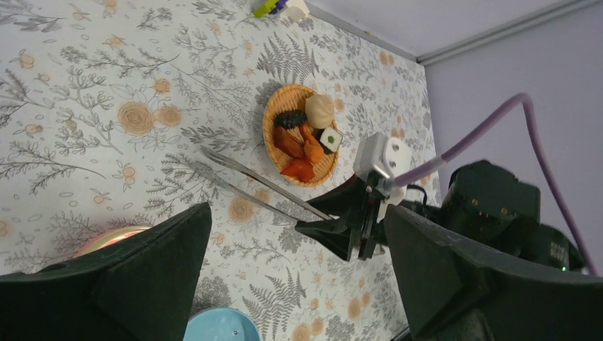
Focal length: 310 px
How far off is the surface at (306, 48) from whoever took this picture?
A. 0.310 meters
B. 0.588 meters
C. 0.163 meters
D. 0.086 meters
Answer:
B.
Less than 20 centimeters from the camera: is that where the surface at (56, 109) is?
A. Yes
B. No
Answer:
B.
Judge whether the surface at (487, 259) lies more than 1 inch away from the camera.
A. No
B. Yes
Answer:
B.
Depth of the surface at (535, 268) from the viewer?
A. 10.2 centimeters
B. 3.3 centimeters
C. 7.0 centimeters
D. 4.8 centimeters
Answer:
C.
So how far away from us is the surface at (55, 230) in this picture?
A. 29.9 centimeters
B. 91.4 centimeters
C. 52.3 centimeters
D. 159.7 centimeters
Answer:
A.
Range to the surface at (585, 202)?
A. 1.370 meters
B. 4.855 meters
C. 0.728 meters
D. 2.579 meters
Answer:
C.
